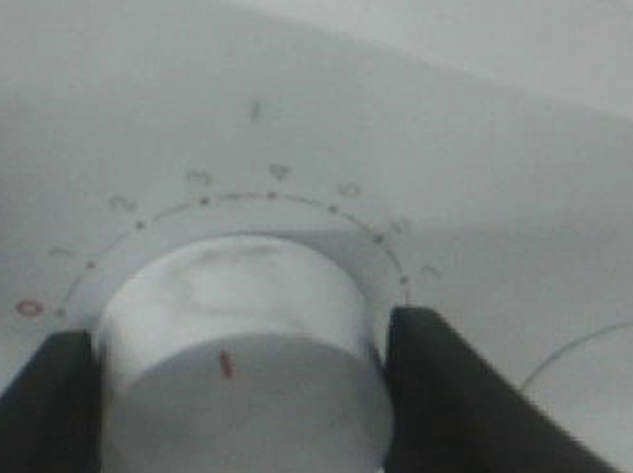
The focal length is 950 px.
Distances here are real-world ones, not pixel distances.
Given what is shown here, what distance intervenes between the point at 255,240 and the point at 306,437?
24 millimetres

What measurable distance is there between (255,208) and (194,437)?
1.11 inches

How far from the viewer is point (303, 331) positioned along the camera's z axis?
0.353 ft

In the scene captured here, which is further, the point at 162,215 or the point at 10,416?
the point at 162,215

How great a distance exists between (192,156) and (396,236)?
1.17 inches

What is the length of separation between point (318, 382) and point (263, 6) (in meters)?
0.04

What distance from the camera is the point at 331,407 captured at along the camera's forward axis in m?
0.11

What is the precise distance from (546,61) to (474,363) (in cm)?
4.7

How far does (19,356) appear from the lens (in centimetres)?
12.4

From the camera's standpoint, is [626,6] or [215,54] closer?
[215,54]

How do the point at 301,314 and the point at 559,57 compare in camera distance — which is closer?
the point at 301,314

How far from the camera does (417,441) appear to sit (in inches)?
4.05

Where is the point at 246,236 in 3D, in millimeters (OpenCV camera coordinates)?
(-9, 0, 119)

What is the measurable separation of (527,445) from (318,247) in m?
0.04

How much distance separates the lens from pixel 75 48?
10.0 cm

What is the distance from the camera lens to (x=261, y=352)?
0.11 m

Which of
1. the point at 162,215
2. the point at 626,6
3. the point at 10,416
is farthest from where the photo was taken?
the point at 626,6

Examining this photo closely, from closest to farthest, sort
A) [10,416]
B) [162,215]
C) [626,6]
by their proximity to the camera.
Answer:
[10,416] < [162,215] < [626,6]

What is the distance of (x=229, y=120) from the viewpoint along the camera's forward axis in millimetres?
110

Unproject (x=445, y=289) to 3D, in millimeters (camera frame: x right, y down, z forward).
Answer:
(17, 7, 132)

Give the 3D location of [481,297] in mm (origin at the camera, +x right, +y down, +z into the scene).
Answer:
(22, 8, 135)

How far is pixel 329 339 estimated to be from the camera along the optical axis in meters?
0.11

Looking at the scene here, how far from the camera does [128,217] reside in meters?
0.11
